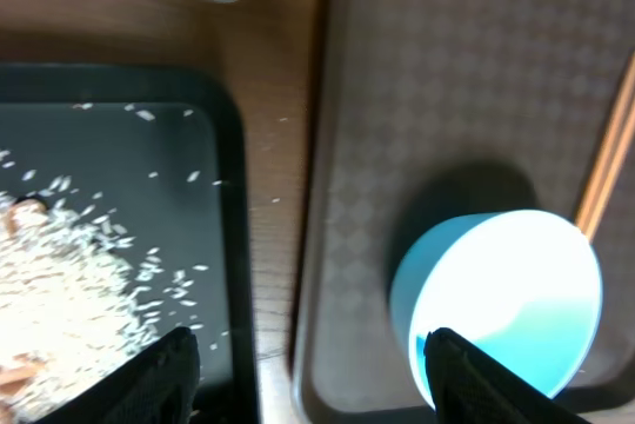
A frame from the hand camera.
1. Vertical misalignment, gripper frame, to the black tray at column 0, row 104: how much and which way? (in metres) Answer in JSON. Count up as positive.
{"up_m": 0.043}
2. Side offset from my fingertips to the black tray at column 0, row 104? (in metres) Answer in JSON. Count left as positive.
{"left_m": 0.130}
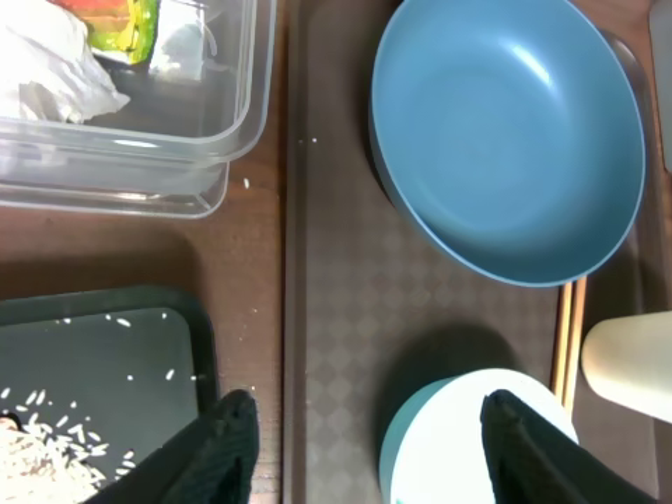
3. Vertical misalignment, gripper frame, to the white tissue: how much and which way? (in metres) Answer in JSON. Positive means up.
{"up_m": 0.060}
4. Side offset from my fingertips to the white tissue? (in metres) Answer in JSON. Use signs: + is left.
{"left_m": 0.150}
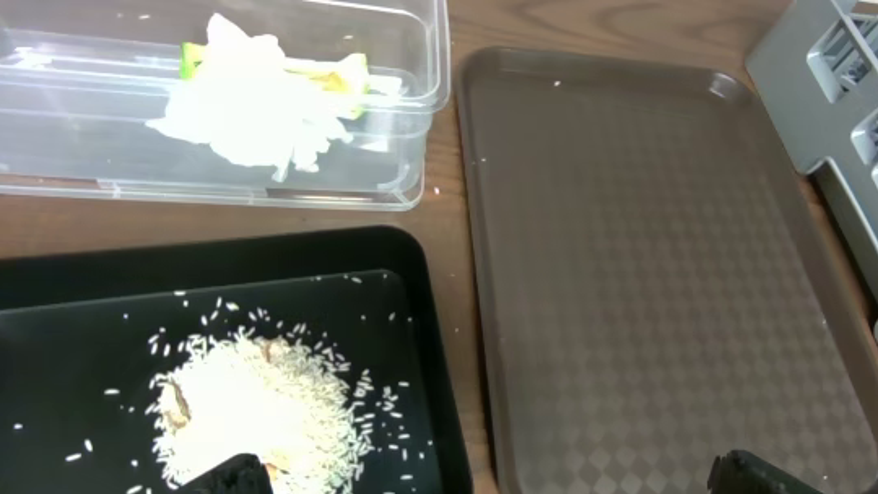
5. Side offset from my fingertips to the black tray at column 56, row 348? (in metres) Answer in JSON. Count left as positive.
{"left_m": 0.247}
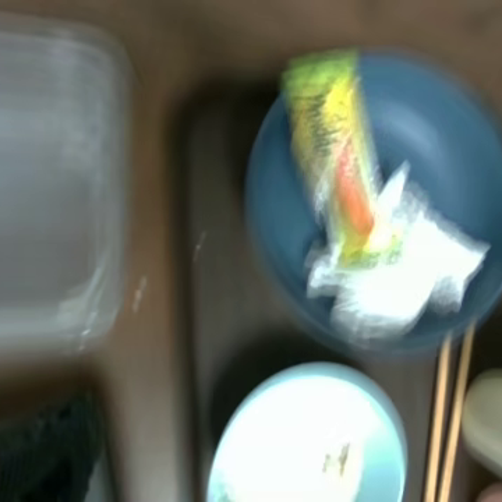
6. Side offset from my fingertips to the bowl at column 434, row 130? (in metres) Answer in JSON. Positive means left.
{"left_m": -0.095}
